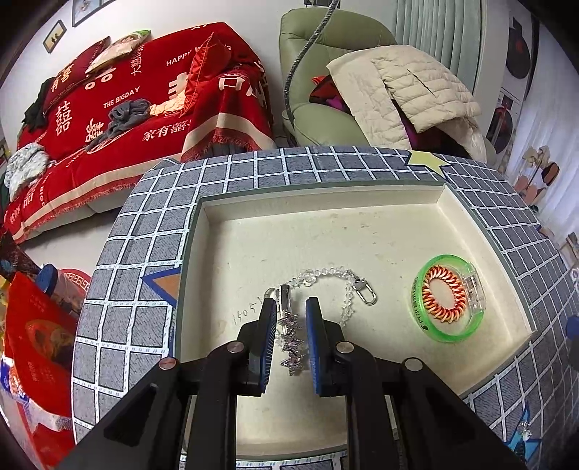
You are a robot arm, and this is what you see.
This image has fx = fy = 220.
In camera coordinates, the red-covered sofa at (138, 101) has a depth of 81.7 centimeters.
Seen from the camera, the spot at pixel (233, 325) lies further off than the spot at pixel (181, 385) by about 9.5 centimeters.
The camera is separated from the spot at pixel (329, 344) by 8.2 centimeters.
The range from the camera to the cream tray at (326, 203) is 22.7 centimeters.
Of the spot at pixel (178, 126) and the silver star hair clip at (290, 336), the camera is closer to the silver star hair clip at (290, 336).
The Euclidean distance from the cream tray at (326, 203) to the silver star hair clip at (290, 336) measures 14.1 centimeters.
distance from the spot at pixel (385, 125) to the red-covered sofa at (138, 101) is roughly 124.9 centimeters
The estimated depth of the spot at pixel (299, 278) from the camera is 18.0 centimeters.
